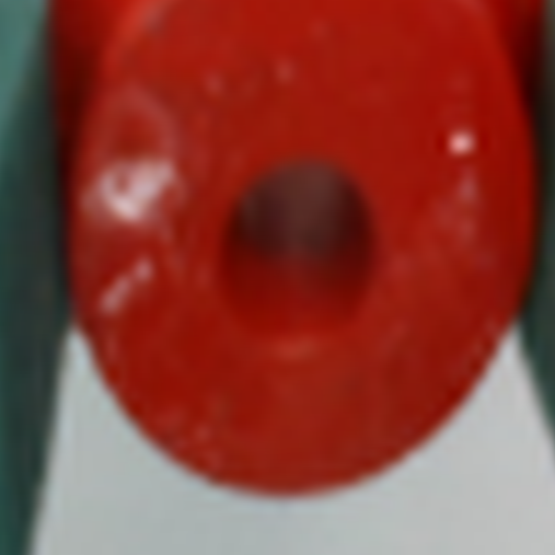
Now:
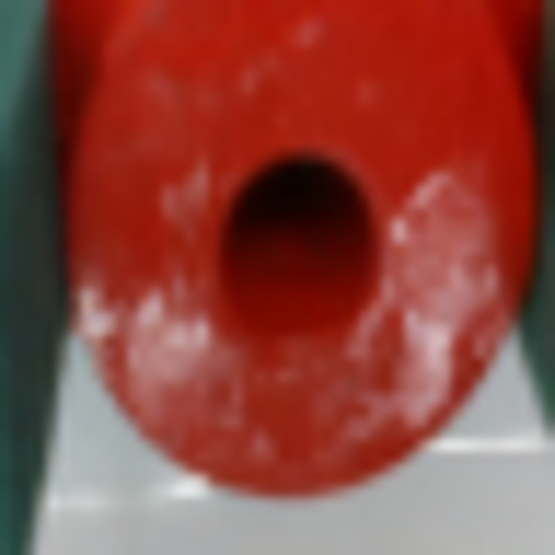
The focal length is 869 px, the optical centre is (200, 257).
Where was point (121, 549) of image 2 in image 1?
out of view
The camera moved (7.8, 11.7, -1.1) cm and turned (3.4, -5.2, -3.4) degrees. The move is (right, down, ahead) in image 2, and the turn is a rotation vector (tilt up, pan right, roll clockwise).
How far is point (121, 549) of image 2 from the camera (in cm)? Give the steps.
Match in image 1: out of view, so can't triangulate
Estimated depth ≈ 32.6 cm
